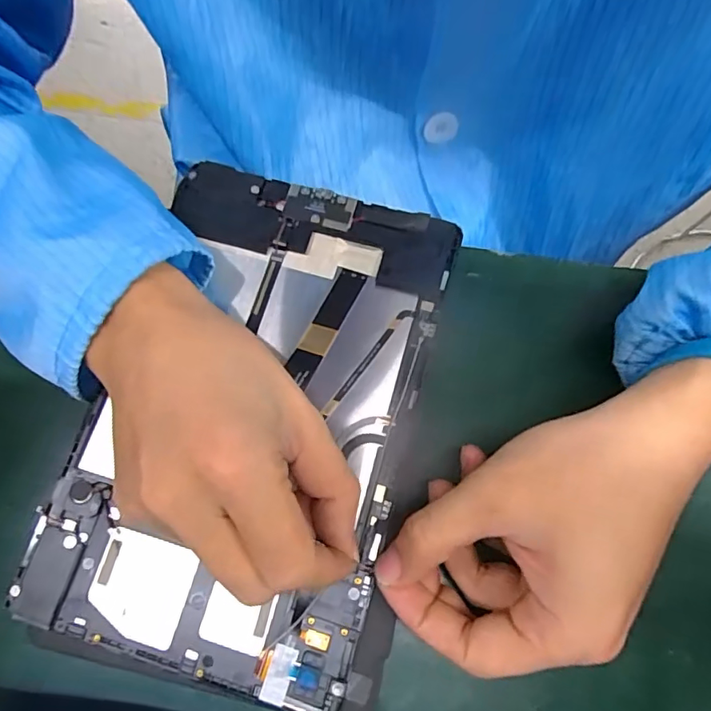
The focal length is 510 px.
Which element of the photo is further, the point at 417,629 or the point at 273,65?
the point at 273,65

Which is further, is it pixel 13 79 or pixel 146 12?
pixel 13 79

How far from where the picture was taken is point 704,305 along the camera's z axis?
0.736 ft

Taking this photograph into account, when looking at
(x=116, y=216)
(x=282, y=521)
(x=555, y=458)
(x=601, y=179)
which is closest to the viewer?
(x=282, y=521)

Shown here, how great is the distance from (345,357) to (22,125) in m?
0.177

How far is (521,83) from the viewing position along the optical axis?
30.3cm

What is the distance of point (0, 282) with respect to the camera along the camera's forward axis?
0.210 m

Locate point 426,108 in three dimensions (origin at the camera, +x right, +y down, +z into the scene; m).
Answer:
(0.040, -0.143, 0.316)

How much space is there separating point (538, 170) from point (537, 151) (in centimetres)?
1.2

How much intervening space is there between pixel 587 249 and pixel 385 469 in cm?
20.1

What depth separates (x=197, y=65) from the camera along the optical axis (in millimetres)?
246

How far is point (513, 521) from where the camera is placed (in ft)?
0.627

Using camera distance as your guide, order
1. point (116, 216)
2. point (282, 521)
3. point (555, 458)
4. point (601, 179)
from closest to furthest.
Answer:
point (282, 521) < point (555, 458) < point (116, 216) < point (601, 179)

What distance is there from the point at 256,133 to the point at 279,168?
24 mm

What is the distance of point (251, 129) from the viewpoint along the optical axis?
0.274m

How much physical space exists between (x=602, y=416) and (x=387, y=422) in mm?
88

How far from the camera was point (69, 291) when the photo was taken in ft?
0.653

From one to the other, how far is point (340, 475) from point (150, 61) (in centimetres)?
130.8

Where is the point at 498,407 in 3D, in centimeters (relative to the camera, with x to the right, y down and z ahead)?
(7.1, 2.7, 26.7)

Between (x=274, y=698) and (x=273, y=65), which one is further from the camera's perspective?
(x=273, y=65)

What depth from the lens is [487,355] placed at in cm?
28.3

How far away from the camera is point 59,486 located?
0.219 meters

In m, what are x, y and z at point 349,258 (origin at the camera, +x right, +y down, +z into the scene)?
(-0.004, -0.049, 0.272)
